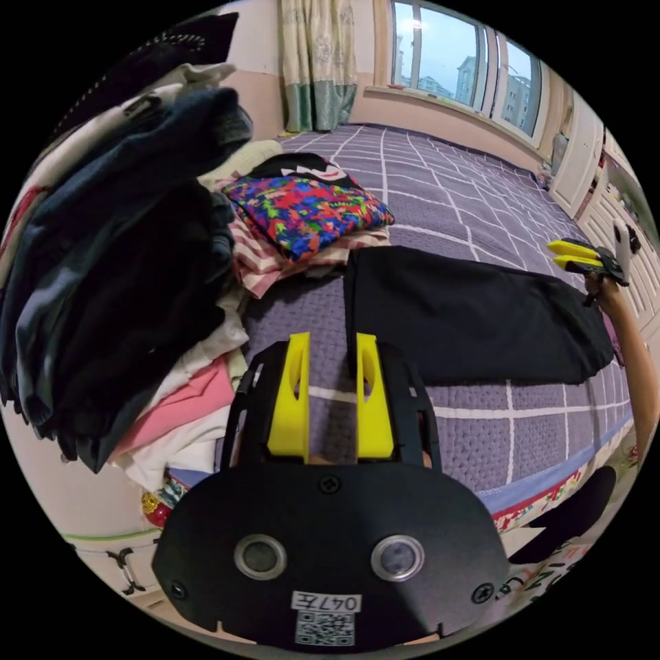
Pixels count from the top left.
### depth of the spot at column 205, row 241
Approximately 111mm

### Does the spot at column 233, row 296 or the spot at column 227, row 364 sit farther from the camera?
The spot at column 233, row 296

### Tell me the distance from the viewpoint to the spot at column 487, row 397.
Approximately 209mm

